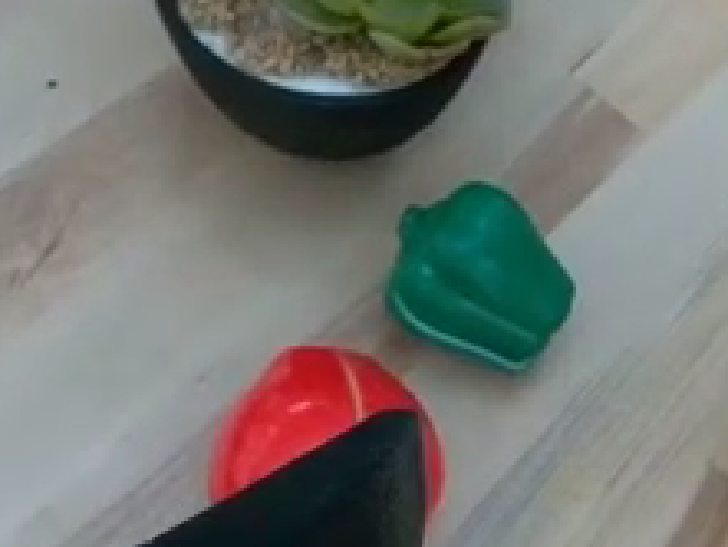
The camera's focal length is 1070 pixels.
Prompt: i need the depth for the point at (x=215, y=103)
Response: Close to 0.342 m.

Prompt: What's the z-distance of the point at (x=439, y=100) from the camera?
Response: 0.331 m.

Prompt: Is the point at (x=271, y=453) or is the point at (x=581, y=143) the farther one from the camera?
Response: The point at (x=581, y=143) is deeper.

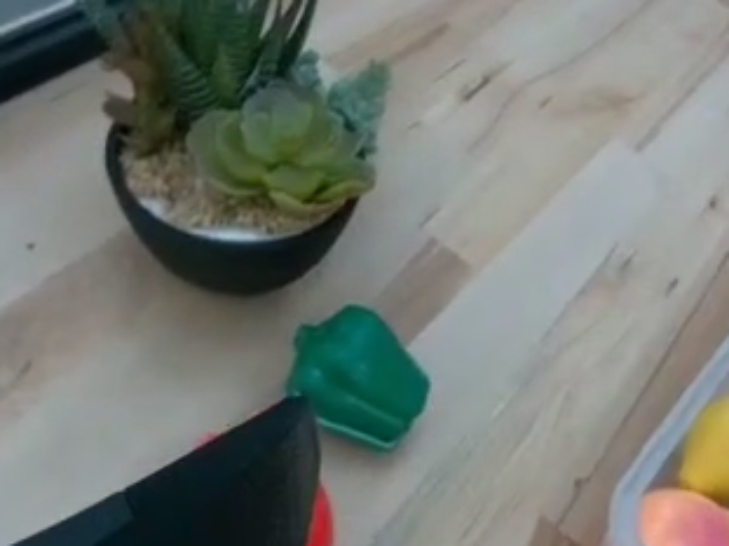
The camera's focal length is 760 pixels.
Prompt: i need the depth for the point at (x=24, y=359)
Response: Close to 0.314 m.

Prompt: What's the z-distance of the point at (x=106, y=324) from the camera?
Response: 0.329 m.

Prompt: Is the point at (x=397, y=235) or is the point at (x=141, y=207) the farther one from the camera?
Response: The point at (x=397, y=235) is deeper.

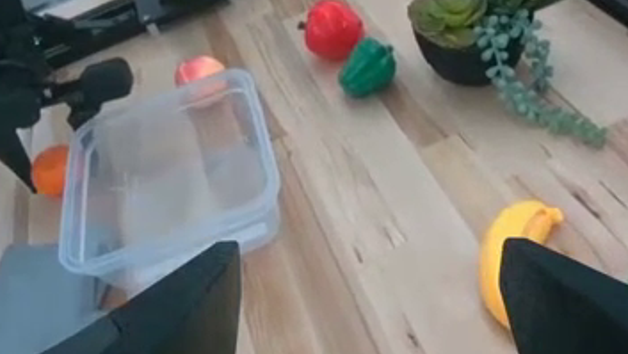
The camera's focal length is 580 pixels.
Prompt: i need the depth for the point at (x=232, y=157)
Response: Close to 0.537 m.

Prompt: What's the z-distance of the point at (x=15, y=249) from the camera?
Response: 0.520 m.

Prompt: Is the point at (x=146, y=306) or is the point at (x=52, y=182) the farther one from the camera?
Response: The point at (x=52, y=182) is deeper.

